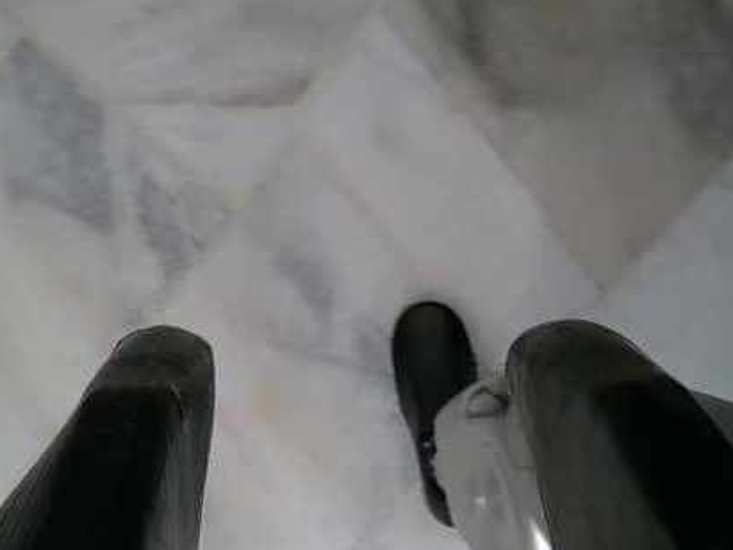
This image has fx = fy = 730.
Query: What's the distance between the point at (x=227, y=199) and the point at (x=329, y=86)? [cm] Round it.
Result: 13 centimetres
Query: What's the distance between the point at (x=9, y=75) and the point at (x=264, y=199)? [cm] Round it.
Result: 26 centimetres
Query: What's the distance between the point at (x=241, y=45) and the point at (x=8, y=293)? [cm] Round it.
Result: 31 centimetres
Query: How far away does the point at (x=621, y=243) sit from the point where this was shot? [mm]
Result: 619 millimetres
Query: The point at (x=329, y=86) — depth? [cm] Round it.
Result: 63 centimetres
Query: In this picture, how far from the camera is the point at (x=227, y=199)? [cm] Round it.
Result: 64 centimetres
